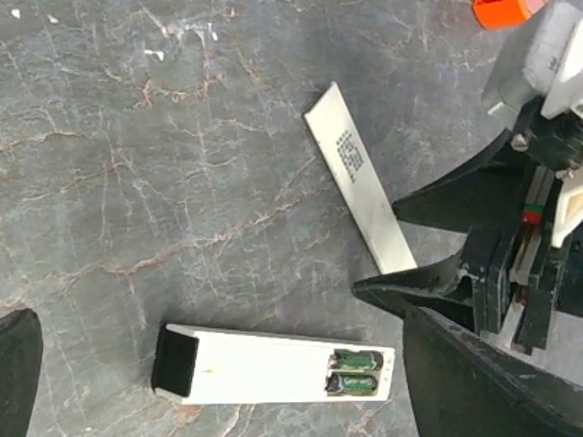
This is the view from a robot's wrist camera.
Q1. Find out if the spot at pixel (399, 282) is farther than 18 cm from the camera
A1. yep

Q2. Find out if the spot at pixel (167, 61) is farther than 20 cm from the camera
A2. yep

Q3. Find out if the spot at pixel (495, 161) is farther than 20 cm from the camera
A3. yep

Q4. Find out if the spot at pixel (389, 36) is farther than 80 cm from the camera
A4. nope

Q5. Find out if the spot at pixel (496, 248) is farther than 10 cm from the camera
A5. yep

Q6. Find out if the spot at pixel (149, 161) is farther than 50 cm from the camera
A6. nope

